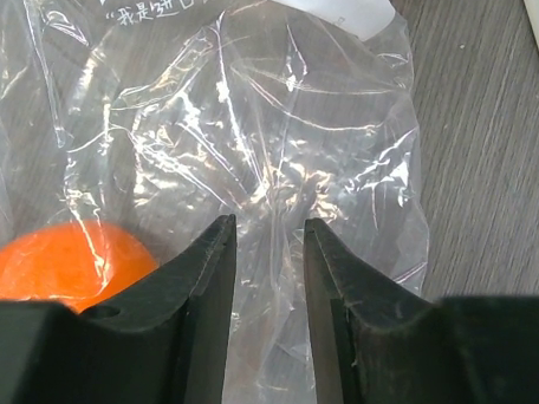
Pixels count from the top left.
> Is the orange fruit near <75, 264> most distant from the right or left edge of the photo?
right
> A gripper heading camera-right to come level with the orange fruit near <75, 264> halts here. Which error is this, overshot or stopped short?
overshot
